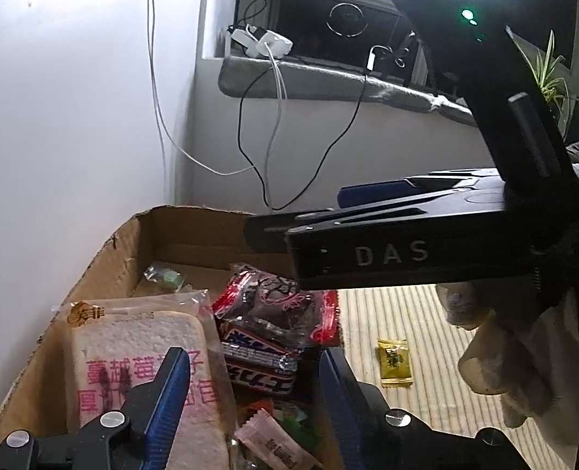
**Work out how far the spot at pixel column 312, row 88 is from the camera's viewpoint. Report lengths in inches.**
Its depth is about 23.2in.

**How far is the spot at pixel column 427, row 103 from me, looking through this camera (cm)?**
The spot at pixel column 427, row 103 sits about 59.2cm away.

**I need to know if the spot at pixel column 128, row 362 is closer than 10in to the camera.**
Yes.

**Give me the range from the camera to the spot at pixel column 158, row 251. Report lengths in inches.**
Somewhere near 12.5in.

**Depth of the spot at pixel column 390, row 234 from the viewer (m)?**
It's roughly 0.091m from the lens.

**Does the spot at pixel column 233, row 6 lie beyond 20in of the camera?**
Yes.

